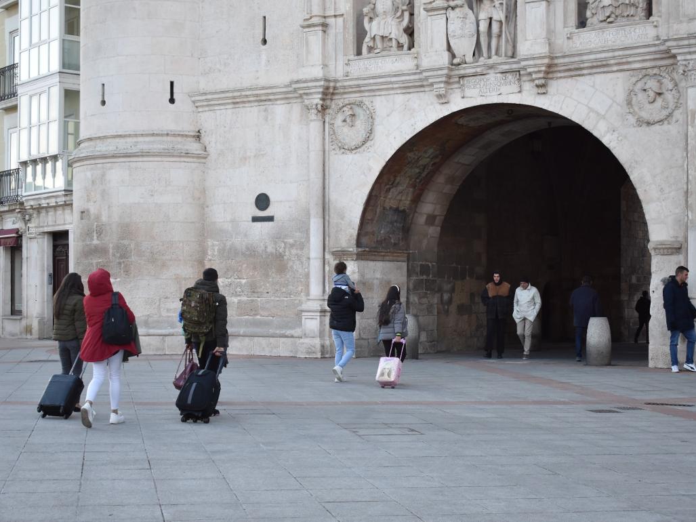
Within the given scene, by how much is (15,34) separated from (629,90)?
20.1m

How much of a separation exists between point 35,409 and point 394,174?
1005 centimetres

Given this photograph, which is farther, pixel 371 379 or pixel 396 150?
pixel 396 150

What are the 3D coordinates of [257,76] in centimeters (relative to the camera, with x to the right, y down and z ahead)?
(-174, -352, 2104)

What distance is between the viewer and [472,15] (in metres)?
18.7

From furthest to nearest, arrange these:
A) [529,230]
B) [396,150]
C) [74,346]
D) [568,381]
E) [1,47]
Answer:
[1,47] > [529,230] > [396,150] > [568,381] > [74,346]

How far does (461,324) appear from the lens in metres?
23.2

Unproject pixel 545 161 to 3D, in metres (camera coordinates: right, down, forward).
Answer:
(4.76, -2.41, 26.65)

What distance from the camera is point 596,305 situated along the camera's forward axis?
1881 cm

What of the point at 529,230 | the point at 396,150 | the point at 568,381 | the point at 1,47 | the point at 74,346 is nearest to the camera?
the point at 74,346

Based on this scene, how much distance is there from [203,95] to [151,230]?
2822 mm

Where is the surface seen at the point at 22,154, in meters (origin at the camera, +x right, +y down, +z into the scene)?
(-8.82, -2.89, 29.75)

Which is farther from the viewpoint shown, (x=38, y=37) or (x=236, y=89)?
(x=38, y=37)

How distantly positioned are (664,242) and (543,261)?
979cm

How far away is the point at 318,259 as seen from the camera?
66.0ft

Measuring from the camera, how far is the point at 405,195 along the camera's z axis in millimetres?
20857

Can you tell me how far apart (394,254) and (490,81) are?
4.09 meters

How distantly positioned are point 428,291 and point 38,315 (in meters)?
12.0

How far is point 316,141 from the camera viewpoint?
66.3 feet

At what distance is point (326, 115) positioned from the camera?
2029 centimetres

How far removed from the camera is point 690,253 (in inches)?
658

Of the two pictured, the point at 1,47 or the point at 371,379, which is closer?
the point at 371,379

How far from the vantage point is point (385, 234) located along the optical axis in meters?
20.7
